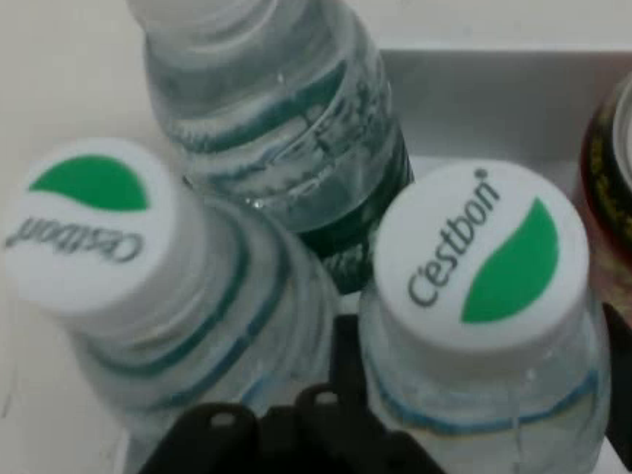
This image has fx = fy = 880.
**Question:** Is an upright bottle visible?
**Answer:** Yes

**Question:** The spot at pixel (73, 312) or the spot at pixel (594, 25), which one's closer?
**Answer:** The spot at pixel (73, 312)

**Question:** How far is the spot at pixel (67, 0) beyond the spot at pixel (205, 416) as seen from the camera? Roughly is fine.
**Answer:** About 28 cm

